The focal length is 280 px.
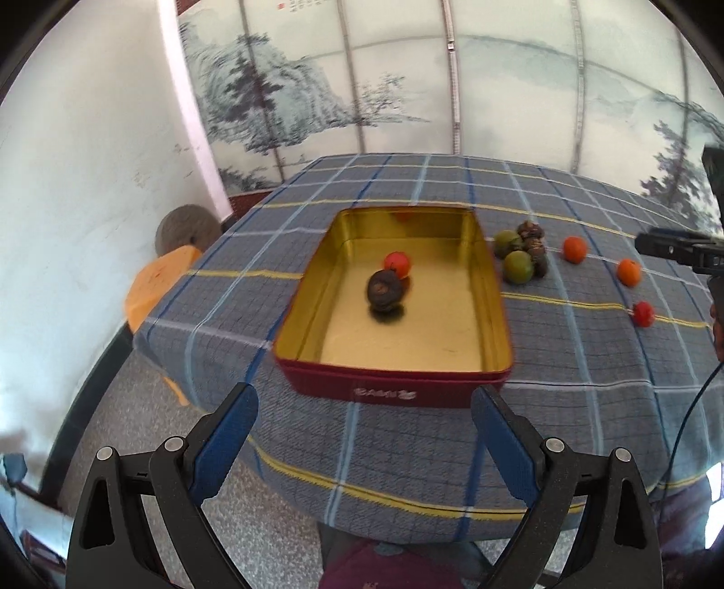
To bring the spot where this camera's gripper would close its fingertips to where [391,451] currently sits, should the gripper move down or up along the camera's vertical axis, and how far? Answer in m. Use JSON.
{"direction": "down", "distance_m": 0.074}

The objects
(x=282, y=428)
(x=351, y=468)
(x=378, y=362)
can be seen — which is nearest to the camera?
(x=351, y=468)

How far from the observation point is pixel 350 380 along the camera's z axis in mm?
189

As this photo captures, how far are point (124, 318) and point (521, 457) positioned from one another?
5.698 ft

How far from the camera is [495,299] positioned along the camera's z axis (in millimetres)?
219

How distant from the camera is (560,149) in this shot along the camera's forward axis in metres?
0.73

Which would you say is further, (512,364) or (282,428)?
(282,428)

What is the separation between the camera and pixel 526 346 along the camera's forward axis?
0.23 metres

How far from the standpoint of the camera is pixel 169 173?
121.6cm

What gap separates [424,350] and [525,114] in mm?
1016

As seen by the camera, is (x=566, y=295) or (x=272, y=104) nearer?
(x=566, y=295)

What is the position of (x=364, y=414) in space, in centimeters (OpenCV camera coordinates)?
(0.1, 8.6, 21.0)

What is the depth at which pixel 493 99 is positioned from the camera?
0.71 m

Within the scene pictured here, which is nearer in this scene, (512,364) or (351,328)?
(512,364)

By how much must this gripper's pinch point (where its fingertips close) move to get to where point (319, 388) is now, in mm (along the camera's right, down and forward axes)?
(-34, 29, 78)

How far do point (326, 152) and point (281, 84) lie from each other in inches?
17.73

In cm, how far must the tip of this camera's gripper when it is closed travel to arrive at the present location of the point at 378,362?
11.1

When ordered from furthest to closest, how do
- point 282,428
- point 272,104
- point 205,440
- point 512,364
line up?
1. point 272,104
2. point 282,428
3. point 512,364
4. point 205,440

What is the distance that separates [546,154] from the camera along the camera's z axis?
2.534 feet

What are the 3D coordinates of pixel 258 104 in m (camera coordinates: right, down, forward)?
(-0.546, -1.053, 1.098)

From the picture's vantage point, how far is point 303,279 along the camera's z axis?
0.837ft

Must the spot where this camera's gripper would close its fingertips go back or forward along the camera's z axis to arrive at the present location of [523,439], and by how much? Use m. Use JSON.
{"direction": "back", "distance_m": 0.063}

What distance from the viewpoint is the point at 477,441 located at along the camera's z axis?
179 mm

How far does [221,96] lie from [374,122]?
0.91 meters

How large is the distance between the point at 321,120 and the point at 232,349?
4.198 ft

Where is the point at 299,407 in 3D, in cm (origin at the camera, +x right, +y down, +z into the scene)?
(-5.3, 8.4, 21.9)

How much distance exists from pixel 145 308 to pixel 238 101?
3.911 feet
